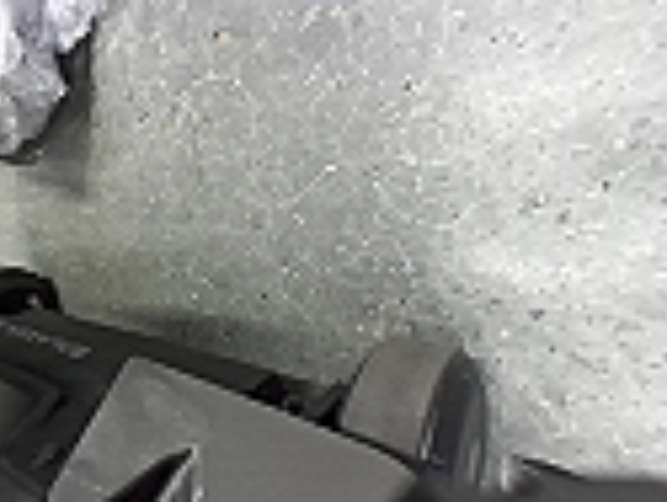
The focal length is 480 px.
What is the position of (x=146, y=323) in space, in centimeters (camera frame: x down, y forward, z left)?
(8.8, 56.6, 22.6)

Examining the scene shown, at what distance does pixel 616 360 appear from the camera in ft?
1.094

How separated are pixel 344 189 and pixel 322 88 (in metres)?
0.085

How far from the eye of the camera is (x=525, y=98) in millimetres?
331

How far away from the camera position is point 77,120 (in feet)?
1.833

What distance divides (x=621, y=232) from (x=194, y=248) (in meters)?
0.374

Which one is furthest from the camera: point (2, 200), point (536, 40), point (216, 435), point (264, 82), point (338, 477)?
point (2, 200)

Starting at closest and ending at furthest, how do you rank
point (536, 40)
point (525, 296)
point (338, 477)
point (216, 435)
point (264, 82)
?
point (338, 477) < point (216, 435) < point (536, 40) < point (525, 296) < point (264, 82)

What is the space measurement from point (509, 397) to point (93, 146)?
1.677 ft

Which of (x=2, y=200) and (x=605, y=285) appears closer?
(x=605, y=285)

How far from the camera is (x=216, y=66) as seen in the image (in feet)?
1.460

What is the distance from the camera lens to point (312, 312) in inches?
17.48

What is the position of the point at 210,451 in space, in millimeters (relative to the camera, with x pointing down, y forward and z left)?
(106, 249, 65)

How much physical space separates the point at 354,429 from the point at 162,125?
0.368 metres

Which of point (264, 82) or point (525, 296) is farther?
point (264, 82)

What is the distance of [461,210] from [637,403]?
0.550 ft

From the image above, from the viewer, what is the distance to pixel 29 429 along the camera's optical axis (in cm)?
27.7

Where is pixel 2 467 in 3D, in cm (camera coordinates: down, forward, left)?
(11.9, 24.8, 18.1)

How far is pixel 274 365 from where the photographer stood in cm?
47.8

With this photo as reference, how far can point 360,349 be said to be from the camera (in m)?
0.426

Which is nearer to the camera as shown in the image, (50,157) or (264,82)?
(264,82)

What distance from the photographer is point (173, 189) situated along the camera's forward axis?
50.2 cm

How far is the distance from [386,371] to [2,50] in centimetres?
47.7
